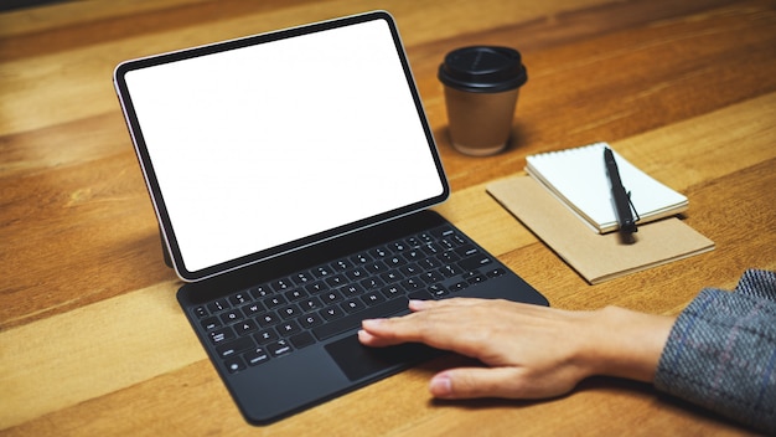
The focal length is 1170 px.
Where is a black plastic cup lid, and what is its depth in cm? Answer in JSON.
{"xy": [484, 70], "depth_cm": 110.5}
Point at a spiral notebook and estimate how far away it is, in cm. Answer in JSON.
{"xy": [595, 188], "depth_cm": 106.4}
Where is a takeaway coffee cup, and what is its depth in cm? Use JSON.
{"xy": [481, 97], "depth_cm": 111.4}
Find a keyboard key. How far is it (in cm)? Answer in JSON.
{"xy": [357, 318], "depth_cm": 92.0}
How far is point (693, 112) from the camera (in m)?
1.228
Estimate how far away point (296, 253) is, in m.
0.988
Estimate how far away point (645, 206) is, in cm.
103.5
